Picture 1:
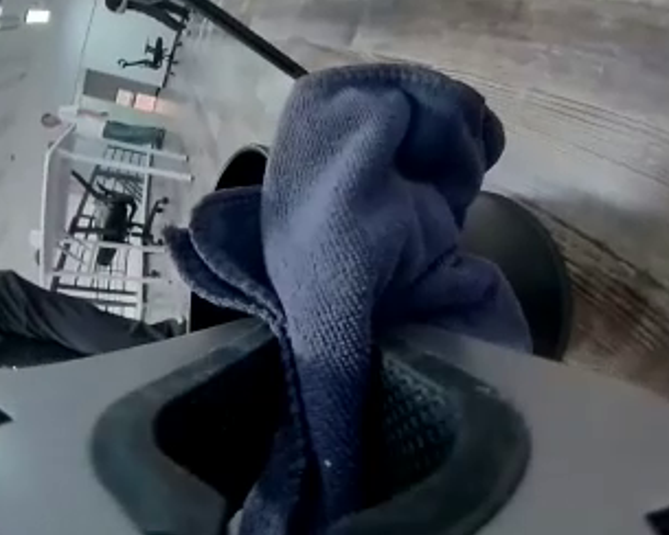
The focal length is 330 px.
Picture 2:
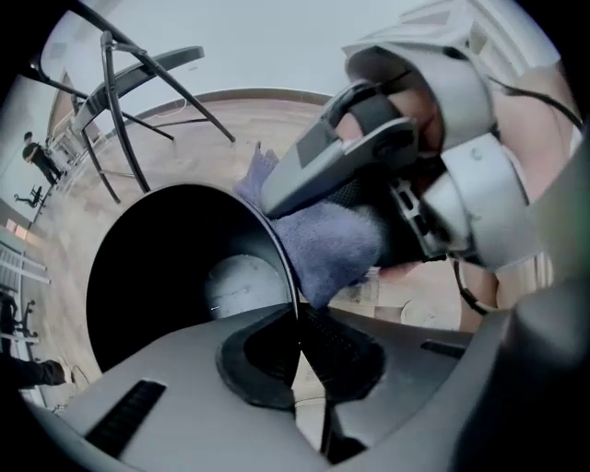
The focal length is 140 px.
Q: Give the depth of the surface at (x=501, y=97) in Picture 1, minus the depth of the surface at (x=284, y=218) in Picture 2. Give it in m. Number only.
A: 0.183
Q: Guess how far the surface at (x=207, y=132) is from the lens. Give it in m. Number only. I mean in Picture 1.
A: 1.545
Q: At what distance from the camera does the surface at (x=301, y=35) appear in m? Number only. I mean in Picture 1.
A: 0.693
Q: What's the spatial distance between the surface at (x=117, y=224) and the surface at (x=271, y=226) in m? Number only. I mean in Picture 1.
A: 2.849
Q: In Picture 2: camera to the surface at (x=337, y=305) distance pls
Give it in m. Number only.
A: 0.307
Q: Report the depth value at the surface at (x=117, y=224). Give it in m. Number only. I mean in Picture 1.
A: 2.362
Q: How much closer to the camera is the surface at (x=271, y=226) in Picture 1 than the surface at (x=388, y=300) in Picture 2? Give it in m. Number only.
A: 0.228
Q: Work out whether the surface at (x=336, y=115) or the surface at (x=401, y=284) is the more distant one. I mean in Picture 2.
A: surface at (x=401, y=284)
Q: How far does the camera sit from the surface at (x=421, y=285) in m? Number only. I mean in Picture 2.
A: 0.340
